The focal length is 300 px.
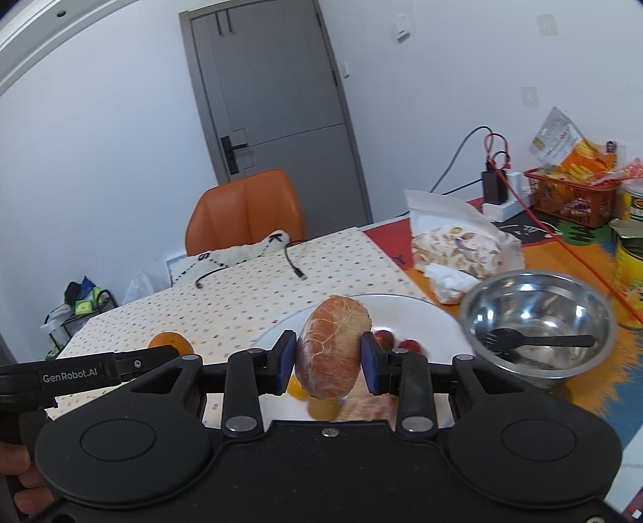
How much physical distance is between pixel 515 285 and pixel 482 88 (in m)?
0.714

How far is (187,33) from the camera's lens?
1262 mm

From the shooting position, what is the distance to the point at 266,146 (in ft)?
5.468

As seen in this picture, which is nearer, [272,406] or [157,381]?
[157,381]

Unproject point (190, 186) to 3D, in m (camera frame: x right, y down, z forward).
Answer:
(-0.846, -0.475, 1.631)

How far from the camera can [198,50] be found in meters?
1.333

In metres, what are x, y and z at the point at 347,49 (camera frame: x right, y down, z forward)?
(0.093, -1.202, 1.360)

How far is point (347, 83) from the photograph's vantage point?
5.092 ft

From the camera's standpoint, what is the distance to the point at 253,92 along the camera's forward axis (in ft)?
5.023

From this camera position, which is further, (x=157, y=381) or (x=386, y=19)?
(x=386, y=19)

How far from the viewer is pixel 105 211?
149.6 cm

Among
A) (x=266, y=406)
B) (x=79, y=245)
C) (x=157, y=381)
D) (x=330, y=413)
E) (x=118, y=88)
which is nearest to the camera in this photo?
(x=157, y=381)

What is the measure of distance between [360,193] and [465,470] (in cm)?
195.4

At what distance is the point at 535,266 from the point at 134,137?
198.6 cm

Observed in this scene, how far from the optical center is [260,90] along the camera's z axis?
5.050 feet

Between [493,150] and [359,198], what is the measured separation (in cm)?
123.4

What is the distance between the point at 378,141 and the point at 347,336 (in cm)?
152.9

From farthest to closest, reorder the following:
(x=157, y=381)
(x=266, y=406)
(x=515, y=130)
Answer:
(x=515, y=130) > (x=266, y=406) > (x=157, y=381)

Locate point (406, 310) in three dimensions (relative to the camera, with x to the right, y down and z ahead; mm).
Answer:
(75, 45, 291)

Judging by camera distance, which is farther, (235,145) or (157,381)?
(235,145)

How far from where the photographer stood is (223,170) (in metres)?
1.645

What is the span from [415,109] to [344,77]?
0.768 meters

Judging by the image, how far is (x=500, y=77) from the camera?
583 millimetres
